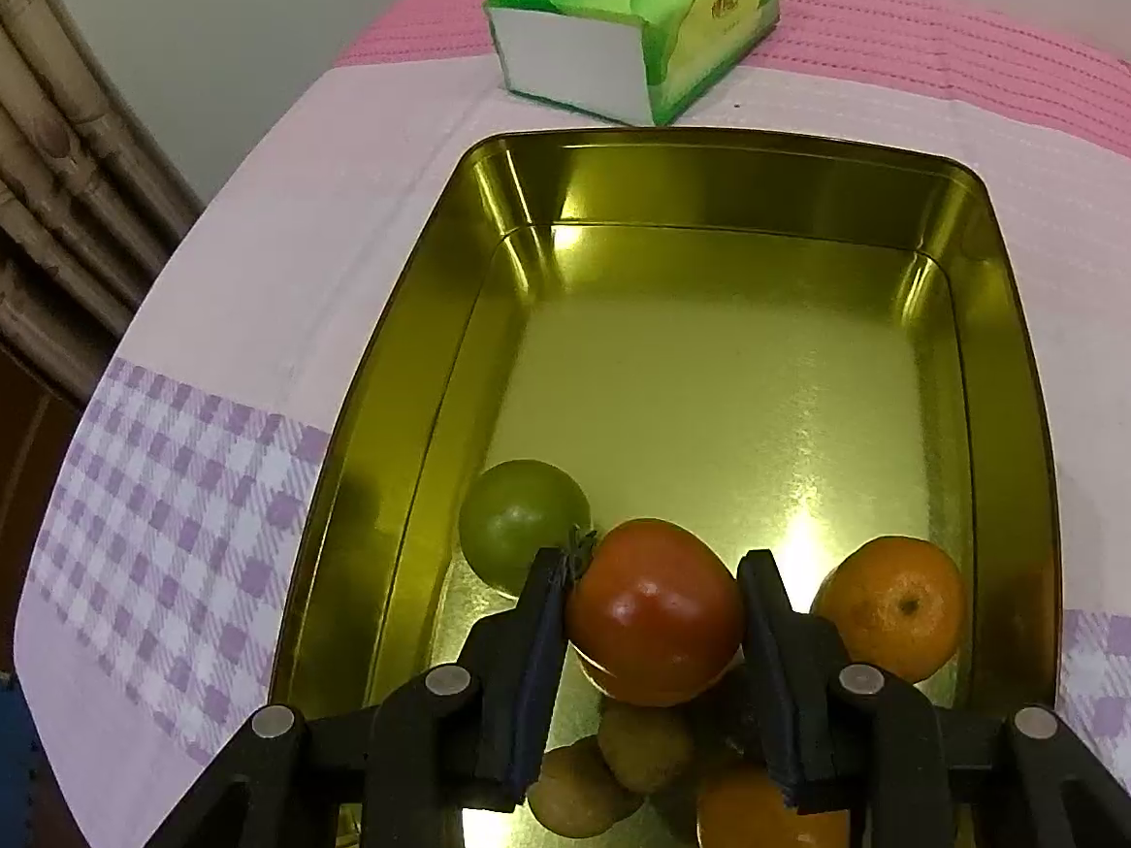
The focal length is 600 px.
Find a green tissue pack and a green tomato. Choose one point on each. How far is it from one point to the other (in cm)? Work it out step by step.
Green tissue pack: at (641, 16), depth: about 20.2 cm
Green tomato: at (520, 520), depth: about 14.0 cm
Gap across the image: about 18.8 cm
Depth gap = 20.2 - 14.0 = 6.2 cm
Straight-line distance = sqrt(gap across the image^2 + depth gap^2) = sqrt(18.8^2 + 6.2^2) = 19.8 cm
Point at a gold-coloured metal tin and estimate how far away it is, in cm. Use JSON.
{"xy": [1009, 375], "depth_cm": 14.4}
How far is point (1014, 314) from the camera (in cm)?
13.9
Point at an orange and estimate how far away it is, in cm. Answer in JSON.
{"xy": [772, 835], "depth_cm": 10.5}
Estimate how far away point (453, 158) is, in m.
0.258
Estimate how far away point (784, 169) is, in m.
0.184
